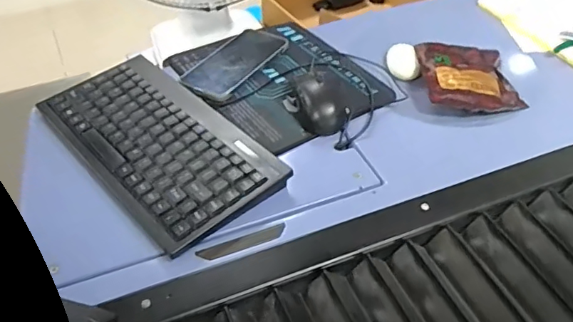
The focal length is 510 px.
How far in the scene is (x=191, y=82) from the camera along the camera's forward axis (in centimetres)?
64.9

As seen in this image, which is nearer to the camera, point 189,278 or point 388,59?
point 189,278

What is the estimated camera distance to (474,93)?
2.174 feet

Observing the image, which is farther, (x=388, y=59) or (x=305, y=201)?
(x=388, y=59)

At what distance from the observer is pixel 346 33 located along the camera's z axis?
756mm

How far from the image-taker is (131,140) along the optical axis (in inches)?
21.65

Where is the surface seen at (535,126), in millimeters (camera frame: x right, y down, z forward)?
(298, -41, 609)

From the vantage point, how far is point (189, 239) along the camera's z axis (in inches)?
18.09

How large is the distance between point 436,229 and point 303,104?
0.728 feet

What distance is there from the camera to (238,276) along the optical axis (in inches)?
17.69

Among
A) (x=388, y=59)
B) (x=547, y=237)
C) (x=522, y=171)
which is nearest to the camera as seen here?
(x=547, y=237)

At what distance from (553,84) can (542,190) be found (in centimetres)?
21.2

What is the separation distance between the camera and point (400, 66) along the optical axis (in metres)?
0.72

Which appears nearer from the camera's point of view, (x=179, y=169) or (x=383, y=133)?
(x=179, y=169)

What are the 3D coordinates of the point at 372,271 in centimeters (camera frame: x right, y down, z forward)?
(7.8, 10.1, 46.5)

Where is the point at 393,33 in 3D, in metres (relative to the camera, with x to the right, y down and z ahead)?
(0.158, -0.189, 0.753)

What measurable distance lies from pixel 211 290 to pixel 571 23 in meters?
0.67

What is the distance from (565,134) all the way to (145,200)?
1.571 ft

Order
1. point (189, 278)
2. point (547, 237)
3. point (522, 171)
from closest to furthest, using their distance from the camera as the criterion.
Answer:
point (189, 278), point (547, 237), point (522, 171)

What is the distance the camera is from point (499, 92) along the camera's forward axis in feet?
2.22

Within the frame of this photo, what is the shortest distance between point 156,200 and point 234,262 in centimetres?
9.8

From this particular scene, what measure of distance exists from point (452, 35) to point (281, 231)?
44.9 cm

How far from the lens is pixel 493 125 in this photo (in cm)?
62.1
